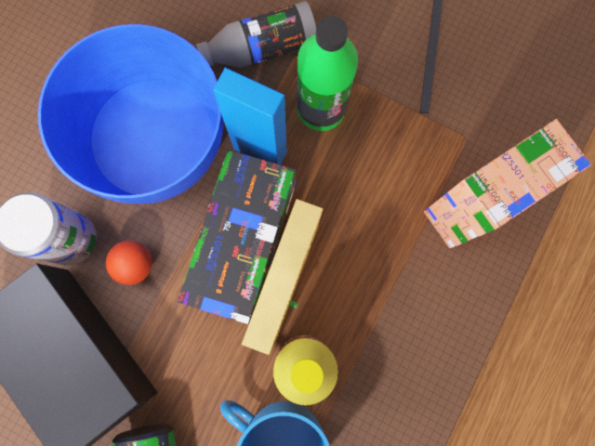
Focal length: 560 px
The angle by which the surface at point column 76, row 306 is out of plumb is 0°.
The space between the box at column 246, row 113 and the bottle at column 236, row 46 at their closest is 7.9 centimetres.
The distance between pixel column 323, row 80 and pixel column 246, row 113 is 9.0 centimetres.
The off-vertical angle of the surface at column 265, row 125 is 0°.
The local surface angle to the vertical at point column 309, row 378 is 90°.
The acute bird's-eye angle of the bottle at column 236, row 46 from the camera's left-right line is 18°.
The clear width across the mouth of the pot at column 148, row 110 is 19.3 centimetres.
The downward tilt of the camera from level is 80°.
